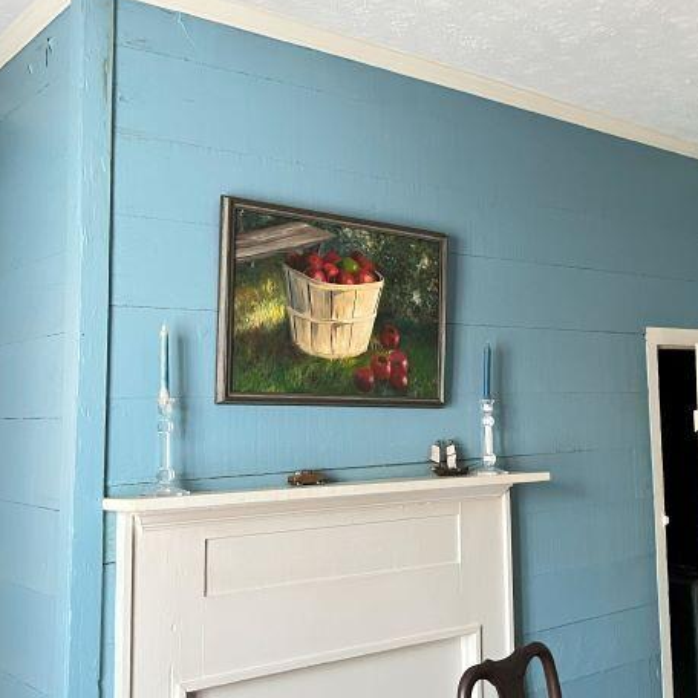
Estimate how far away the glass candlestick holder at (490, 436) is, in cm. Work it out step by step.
Edge pixels: (491, 398), (491, 473)
Physical size ≈ 21.4 cm
Apparent size = 473 − 398 = 75 px
Focal length ≈ 890 px
Distance = focal length × physical size / apparent size = 890 × 21.4 / 75 = 253.9 cm
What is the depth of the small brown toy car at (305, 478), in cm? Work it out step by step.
Edge pixels: (287, 480), (328, 476)
Physical size ≈ 9.9 cm
Apparent size = √((328 − 287)² + (480 − 476)²) = 41 px
Distance = focal length × physical size / apparent size = 890 × 9.9 / 41 = 214.9 cm
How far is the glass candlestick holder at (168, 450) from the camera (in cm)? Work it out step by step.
Edge pixels: (170, 394), (170, 496)
Physical size ≈ 22.6 cm
Apparent size = 496 − 394 = 102 px
Distance = focal length × physical size / apparent size = 890 × 22.6 / 102 = 197.2 cm
